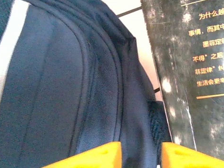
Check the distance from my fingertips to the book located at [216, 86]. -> roughly 0.062 m
